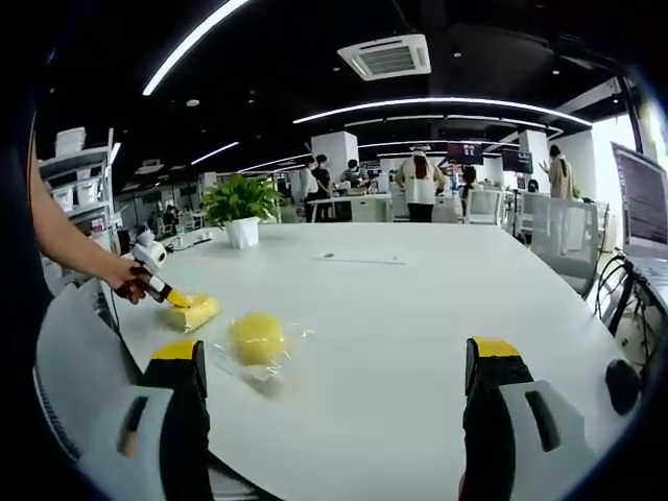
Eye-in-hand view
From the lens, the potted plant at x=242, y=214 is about 860 mm away.
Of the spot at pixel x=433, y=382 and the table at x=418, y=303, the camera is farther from the table at x=418, y=303.
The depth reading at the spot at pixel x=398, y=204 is 3161 mm.
